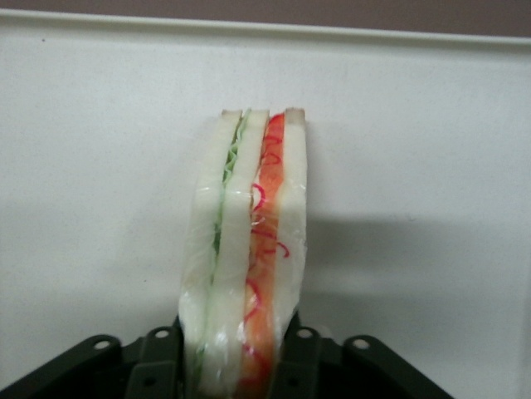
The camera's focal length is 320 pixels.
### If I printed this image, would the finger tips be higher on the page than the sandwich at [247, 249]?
No.

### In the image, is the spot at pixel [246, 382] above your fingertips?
No.

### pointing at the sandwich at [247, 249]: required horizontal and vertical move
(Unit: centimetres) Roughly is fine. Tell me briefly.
The move is 0 cm to the right and 4 cm up.

